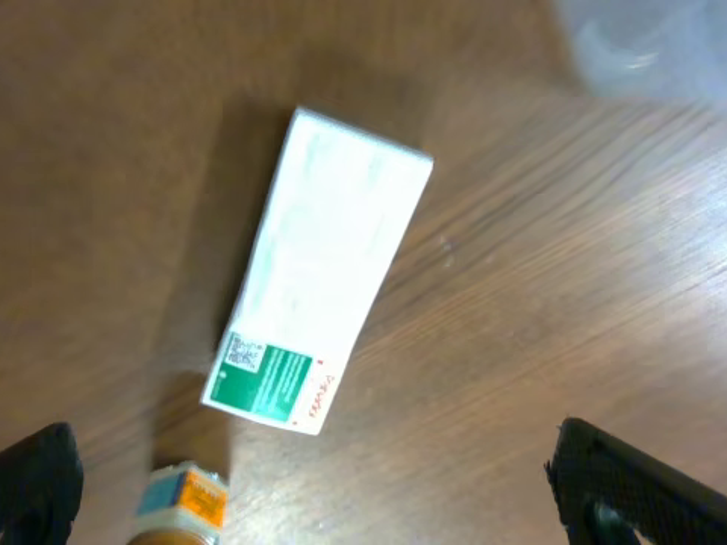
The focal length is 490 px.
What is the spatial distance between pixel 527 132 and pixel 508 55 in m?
0.03

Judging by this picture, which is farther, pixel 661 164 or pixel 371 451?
pixel 371 451

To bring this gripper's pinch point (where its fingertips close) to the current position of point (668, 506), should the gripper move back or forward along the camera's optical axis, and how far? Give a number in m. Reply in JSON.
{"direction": "back", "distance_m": 0.026}

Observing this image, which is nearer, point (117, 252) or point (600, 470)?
point (600, 470)

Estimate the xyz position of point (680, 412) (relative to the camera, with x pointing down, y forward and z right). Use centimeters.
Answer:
(6.9, 25.5, 15.6)

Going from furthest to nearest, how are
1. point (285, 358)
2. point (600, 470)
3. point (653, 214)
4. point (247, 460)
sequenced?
point (247, 460) → point (653, 214) → point (285, 358) → point (600, 470)

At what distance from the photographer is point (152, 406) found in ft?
0.73

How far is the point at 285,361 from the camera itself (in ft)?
0.63

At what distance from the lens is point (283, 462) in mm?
241

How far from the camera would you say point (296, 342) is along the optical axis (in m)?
0.19

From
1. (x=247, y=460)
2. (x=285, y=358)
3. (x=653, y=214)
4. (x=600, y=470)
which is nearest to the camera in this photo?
(x=600, y=470)

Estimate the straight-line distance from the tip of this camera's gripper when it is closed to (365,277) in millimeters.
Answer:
96

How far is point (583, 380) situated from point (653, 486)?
0.18 metres

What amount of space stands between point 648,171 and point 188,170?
0.19 meters

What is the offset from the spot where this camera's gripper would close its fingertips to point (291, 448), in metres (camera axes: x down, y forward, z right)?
(0.053, 0.144, -0.026)

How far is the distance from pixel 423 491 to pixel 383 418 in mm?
50

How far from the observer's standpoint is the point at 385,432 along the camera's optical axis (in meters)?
0.24

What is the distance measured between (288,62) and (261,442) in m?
0.17

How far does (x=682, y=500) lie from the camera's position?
67mm

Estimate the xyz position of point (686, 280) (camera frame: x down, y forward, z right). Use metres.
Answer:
(0.004, 0.230, 0.143)

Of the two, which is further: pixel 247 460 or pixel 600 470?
pixel 247 460

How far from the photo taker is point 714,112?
0.20 metres

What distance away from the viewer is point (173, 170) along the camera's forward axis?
189mm

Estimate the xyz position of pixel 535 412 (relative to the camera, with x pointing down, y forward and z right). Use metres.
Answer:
(0.068, 0.246, 0.083)

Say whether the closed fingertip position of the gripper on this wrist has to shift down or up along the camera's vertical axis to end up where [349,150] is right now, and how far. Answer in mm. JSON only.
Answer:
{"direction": "up", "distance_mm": 75}

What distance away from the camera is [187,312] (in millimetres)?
209

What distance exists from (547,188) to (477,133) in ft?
0.12
